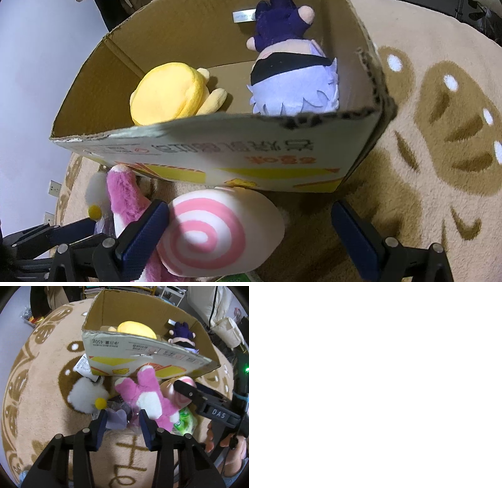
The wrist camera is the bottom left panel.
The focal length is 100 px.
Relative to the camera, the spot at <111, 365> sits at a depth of 0.130 meters.
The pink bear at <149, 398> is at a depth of 0.126 meters.
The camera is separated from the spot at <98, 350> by 0.094 meters.
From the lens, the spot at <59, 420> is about 0.139 meters away.
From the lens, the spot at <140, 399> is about 0.129 meters away.
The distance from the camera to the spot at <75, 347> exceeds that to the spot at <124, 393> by 0.048 meters.
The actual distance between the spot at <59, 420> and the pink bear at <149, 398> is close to 0.159 meters.
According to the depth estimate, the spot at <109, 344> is 0.084 meters from the camera.
